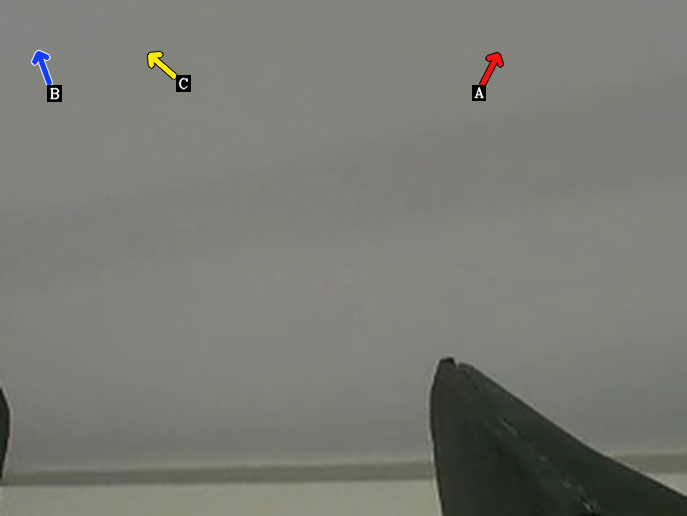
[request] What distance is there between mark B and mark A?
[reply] Around 35.3 centimeters
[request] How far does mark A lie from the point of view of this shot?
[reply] Around 65.5 centimeters
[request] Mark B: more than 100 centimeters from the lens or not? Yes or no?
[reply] No
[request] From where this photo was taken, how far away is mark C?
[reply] Around 72.4 centimeters
